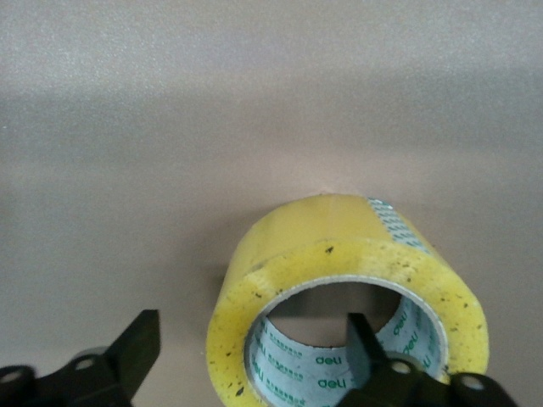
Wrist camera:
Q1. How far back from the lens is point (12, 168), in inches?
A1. Roughly 6.2 in.

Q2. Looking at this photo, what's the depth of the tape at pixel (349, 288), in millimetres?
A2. Roughly 172 mm.

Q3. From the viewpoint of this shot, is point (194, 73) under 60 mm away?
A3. Nope.

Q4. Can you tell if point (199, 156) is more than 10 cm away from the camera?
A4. Yep.

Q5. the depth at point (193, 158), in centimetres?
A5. Roughly 15.2 cm.

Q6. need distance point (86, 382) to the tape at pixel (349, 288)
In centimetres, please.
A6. Roughly 12.1 cm.

